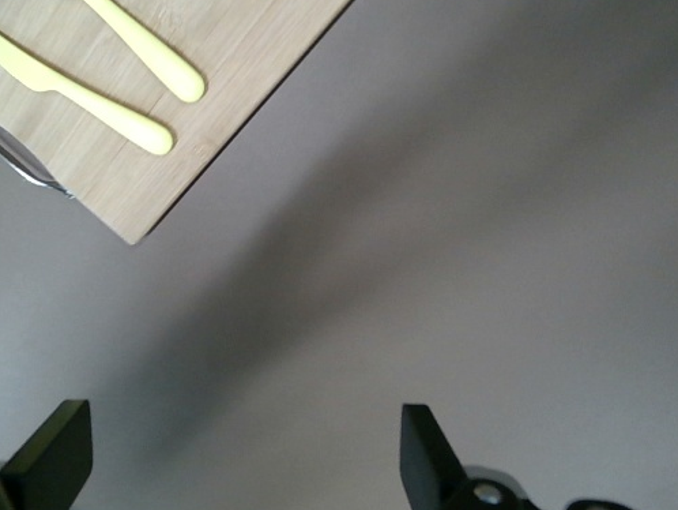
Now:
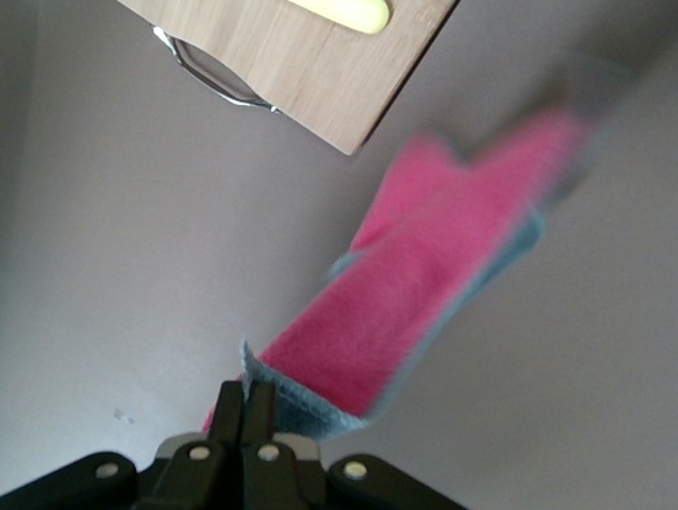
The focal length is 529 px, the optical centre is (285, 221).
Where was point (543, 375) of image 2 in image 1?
[274, 437]
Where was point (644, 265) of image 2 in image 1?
[345, 358]
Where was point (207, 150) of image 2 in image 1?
[1, 217]
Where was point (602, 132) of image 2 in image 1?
[321, 259]
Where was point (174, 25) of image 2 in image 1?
out of view
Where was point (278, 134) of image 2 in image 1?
[71, 215]
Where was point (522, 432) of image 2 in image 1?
[257, 484]
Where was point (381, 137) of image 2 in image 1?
[160, 234]
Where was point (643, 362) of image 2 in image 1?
[343, 429]
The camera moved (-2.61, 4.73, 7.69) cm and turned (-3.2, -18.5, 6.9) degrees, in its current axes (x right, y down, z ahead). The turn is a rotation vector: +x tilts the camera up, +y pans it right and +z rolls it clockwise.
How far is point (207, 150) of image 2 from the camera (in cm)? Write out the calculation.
In image 1: (1, 217)
Lens distortion: small
Without the rotation = (1, 217) rotated by (3.2, 18.5, -6.9) degrees = (194, 210)
Shift in y = 210 - 150 = 60 px
Pixels from centre = 210 - 221 = -11 px
Depth = (focal length × move down - pixels from centre × move ahead) / shift = (529 × 4.73 - (-11) × 7.69) / 60 = (2502.17 - (-84.59)) / 60 = 2586.76 / 60 = 43.1 cm
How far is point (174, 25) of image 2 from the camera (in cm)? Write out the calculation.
In image 1: out of view, so can't triangulate
Estimated depth ≈ 38.3 cm
